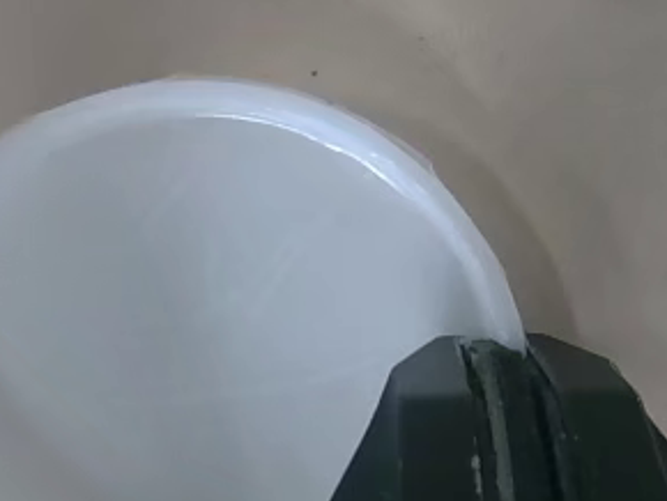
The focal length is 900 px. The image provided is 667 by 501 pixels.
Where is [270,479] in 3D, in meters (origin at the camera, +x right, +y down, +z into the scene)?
(-0.007, 0.027, 0.106)

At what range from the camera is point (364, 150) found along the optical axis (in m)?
0.10

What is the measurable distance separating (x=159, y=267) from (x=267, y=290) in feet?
0.04

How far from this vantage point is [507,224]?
10.5 centimetres

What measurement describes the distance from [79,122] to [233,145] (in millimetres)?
17

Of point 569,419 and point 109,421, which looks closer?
point 569,419

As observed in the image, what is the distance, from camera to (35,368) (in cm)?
10.6

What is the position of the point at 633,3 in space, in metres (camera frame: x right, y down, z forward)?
(0.033, -0.027, 0.098)

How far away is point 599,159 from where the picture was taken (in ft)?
0.33

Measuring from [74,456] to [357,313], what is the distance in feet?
0.12

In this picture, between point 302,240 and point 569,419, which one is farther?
point 302,240

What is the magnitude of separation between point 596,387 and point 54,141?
6.3 centimetres

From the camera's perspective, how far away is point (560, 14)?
0.10 meters

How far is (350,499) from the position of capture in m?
0.07

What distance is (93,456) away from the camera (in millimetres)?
107

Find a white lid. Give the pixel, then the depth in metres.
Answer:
[139,410], 0.107 metres

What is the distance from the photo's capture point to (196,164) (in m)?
0.10
